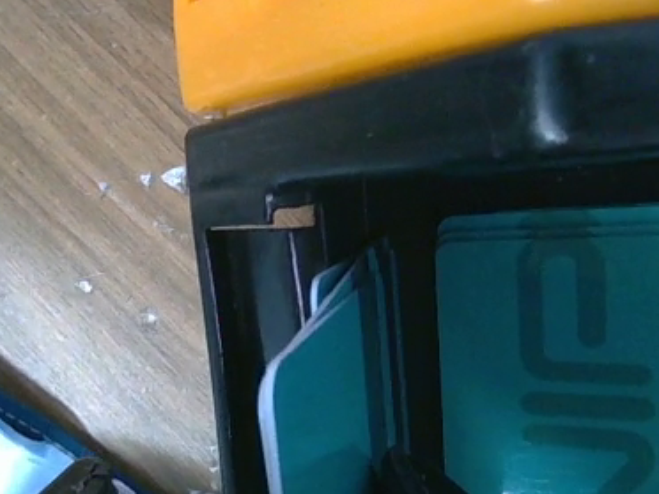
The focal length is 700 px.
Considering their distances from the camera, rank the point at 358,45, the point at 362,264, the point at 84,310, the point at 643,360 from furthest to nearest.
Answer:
the point at 84,310 → the point at 643,360 → the point at 362,264 → the point at 358,45

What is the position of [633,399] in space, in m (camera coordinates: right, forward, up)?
(0.049, 0.119, -0.025)

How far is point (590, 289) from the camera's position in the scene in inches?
4.68

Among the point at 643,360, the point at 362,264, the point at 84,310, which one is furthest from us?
the point at 84,310

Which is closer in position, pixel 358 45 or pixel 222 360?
pixel 358 45

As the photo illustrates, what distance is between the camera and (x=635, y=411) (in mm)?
119

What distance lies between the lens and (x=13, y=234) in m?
0.14

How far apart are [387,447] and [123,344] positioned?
63 mm

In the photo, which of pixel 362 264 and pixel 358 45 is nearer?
pixel 358 45

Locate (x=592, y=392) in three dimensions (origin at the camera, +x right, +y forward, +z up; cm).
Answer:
(4.3, 12.1, -2.4)

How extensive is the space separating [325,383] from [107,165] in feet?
0.25

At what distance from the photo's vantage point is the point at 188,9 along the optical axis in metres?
0.10

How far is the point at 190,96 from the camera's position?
0.10 metres

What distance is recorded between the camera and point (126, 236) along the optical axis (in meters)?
0.14

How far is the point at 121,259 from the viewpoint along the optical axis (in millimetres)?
137

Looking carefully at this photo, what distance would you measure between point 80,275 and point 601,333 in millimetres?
98

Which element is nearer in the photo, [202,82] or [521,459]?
[202,82]

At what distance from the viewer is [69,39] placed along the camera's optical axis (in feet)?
0.44

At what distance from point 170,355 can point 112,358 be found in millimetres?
13

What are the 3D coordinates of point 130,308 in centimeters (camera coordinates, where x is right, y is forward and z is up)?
(-4.1, 13.8, -1.3)

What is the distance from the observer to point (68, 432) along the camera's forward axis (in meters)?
0.14

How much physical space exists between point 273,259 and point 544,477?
0.07 m
